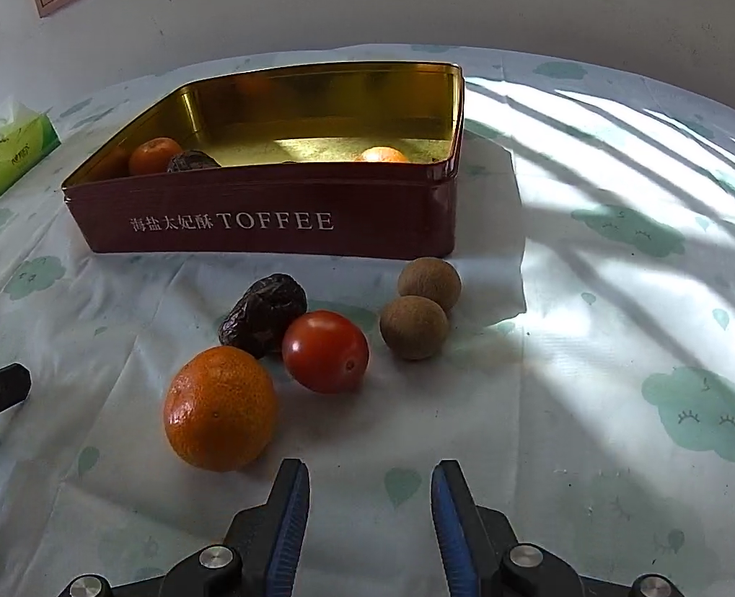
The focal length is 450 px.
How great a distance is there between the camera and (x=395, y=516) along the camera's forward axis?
0.418ft

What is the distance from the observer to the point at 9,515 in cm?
12.8

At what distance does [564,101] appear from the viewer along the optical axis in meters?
0.372

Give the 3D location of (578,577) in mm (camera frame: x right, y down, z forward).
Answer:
(38, 49, 62)

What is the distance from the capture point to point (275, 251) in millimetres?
226

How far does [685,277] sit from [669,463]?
0.378 feet

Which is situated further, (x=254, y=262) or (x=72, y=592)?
(x=254, y=262)

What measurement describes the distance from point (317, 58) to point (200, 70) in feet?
0.589

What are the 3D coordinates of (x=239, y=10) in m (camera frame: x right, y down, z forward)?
(-0.217, -0.507, 0.631)

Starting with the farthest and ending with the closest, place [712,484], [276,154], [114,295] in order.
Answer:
[276,154]
[114,295]
[712,484]

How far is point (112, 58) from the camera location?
2.393 feet

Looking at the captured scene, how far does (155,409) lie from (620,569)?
183mm

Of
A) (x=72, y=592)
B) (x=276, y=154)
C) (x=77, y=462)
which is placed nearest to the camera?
(x=72, y=592)

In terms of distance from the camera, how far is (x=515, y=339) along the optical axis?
0.570 ft

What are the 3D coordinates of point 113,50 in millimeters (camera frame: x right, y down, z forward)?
(-521, -540, 716)

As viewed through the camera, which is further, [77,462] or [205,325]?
[205,325]

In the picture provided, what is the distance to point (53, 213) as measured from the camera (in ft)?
1.018

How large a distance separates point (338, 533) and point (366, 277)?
0.117 meters

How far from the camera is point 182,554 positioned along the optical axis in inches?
4.77

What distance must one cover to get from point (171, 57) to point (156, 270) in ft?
2.355

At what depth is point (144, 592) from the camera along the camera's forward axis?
0.063 meters

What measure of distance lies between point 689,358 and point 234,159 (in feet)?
1.034
